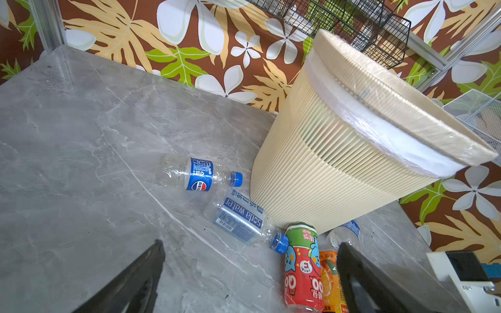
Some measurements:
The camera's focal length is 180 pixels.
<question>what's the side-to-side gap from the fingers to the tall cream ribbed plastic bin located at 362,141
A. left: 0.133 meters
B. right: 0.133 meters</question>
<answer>B</answer>
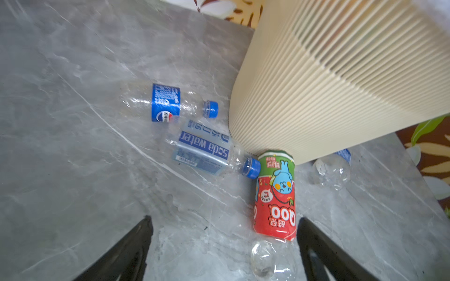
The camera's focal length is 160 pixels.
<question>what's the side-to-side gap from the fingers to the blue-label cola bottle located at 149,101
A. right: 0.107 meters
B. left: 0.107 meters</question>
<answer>B</answer>
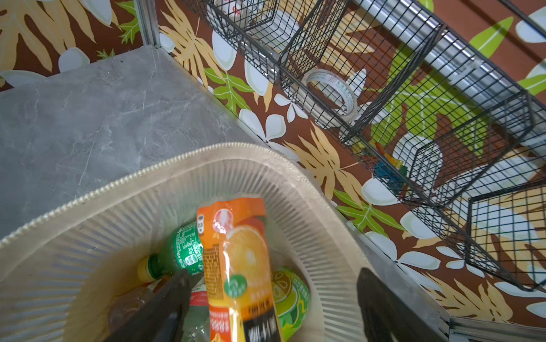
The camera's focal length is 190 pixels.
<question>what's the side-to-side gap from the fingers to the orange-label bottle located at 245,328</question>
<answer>left: 0.016 meters</answer>
